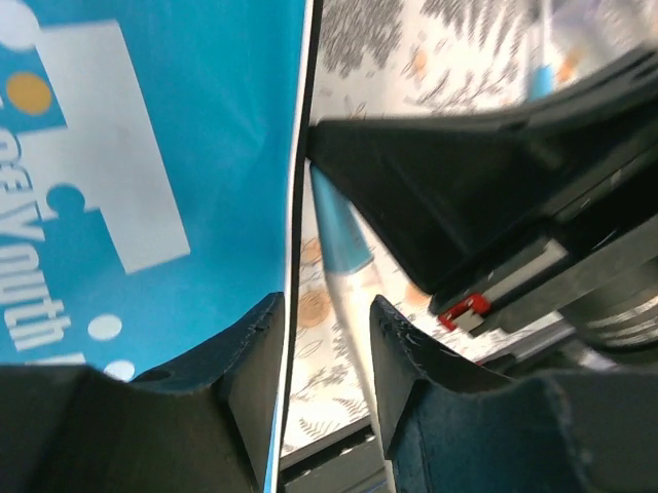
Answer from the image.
### Guess how far the spot at pixel (298, 430) is from the lens.
[1] 11in
[2] 23in
[3] 8in
[4] 16in
[1]

### Tell me how far into the scene the spot at pixel (128, 248) sits, measured from the camera.
[1] 9in
[2] 6in
[2]

### Please estimate how far the spot at pixel (128, 248) lies from the spot at pixel (563, 139).
[1] 6in
[2] 9in
[1]

### Give me the depth of the spot at pixel (640, 54).
[1] 3in
[2] 5in
[2]

### Which of the spot at pixel (424, 129) and the spot at pixel (232, 417) is the camera farther from?
[1] the spot at pixel (424, 129)
[2] the spot at pixel (232, 417)
[1]

### how far away is the spot at pixel (563, 139) from the camera in this shot
[1] 9in
[2] 5in
[3] 17in
[2]

